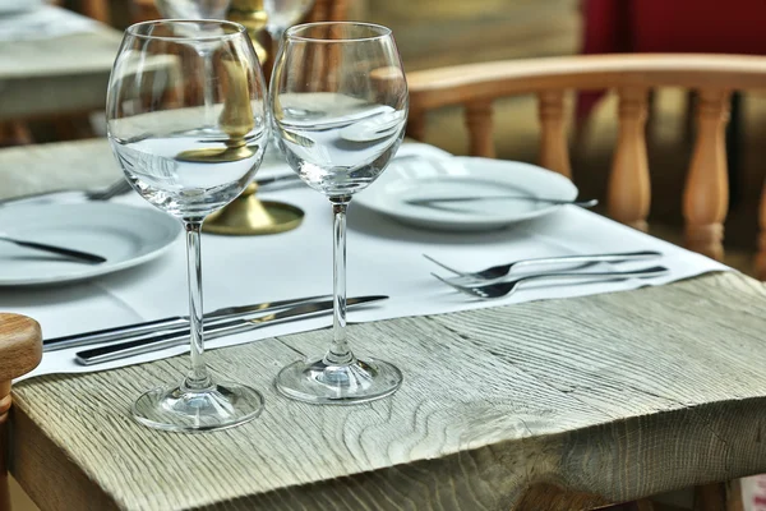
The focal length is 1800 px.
**farther from camera: the silver fork @ x=543, y=261 than the second wine glass @ x=190, y=170? Return a boolean.**
True

**Of the white plate @ x=464, y=185 and the silver knife @ x=210, y=334, which has the smaller depth?**
The silver knife

**Quick one: depth of the spot at pixel x=635, y=308 in metres?**
Approx. 1.19 m

**Is it the case that the spot at pixel x=90, y=170 lies farther from the camera than the spot at pixel x=158, y=256? Return a boolean.**
True

**What is the Euclidean distance between the spot at pixel x=90, y=170 and the silver fork @ x=543, y=261 in metres?**
Approx. 0.49 m

**What is the distance between the camera and the spot at pixel x=212, y=180 in metres?**
Approx. 1.00 m

